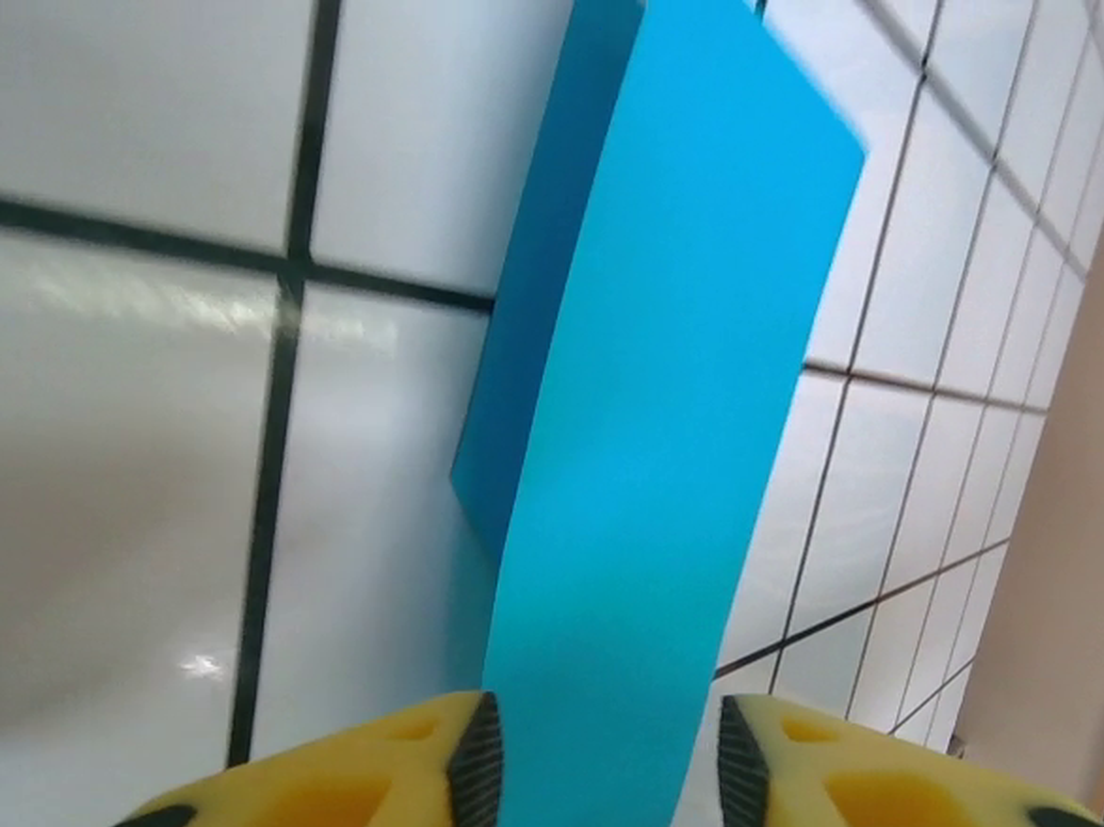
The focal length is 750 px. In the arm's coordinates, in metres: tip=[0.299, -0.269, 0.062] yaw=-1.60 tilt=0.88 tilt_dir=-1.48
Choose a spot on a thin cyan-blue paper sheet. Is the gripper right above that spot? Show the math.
Thin cyan-blue paper sheet: at (726, 174)
Where the gripper would land: (366, 585)
Offset right in the image ≈ 0.072 m
Offset up in the image ≈ 0.064 m
Image right, in the arm's axes = (cos(yaw), sin(yaw)) = (cos(-1.60), sin(-1.60)) = (-0.029, -1.000)
Image up, in the arm's axes = (-sin(yaw), cos(yaw)) = (1.000, -0.029)
Move = offset right × image right + offset up × image up = 0.072 × (-0.029, -1.000) + 0.064 × (1.000, -0.029) = (0.062, -0.074) m
New position = tip + move = (0.299, -0.269) + (0.062, -0.074) = (0.361, -0.343) m
Distance to move = √(0.062² + (-0.074)²) = 0.097 m
Lined up (within 0.02 m)? 0.097 ≥ 0.02, so no
